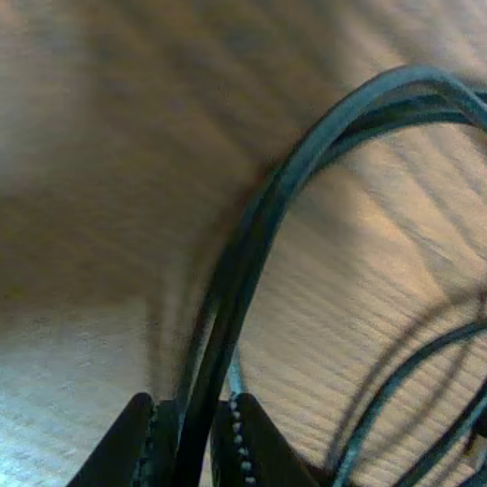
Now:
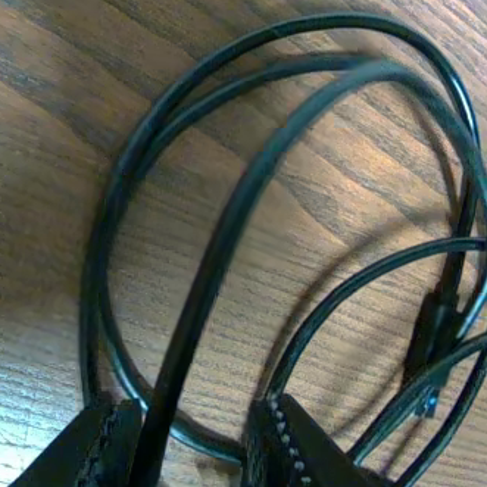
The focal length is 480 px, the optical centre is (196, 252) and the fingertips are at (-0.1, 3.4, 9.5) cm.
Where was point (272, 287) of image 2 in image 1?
[373, 327]
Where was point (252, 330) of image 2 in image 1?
[348, 366]
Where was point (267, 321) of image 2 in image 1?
[363, 360]
